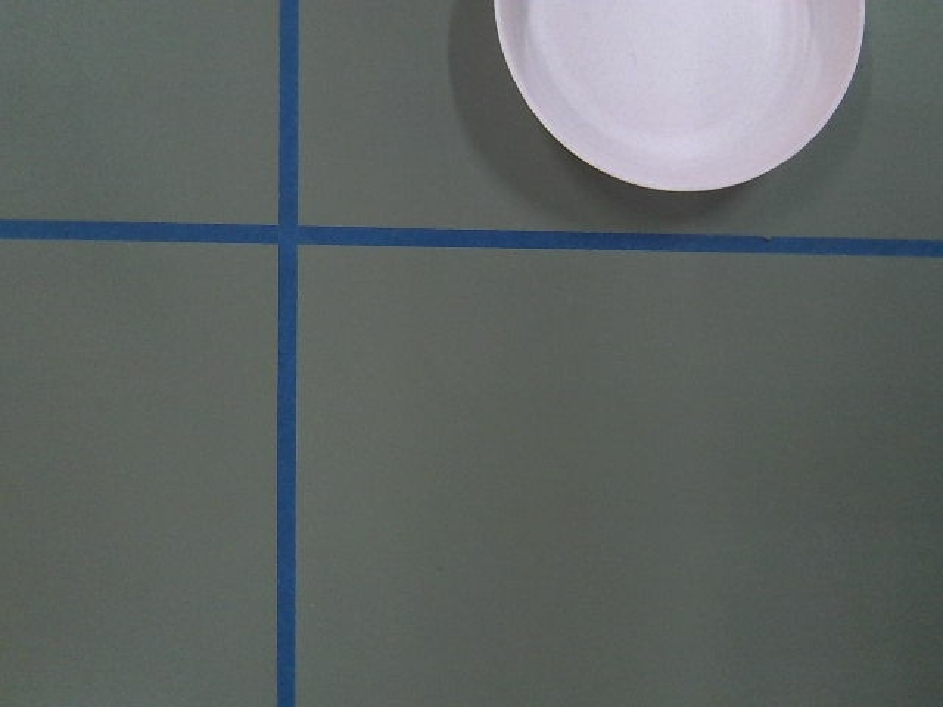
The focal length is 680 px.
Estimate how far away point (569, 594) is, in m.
0.39
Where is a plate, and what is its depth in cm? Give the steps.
Location: (675, 95)
Edges: (522, 95), (843, 95)
Span in the image = 843 − 522 = 321 px
Actual span ≈ 17.2 cm
Depth = focal length × actual span ÷ span in the image = 680 × 17.2 ÷ 321 = 36.4 cm
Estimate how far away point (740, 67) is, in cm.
38.2
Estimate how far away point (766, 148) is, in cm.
36.8
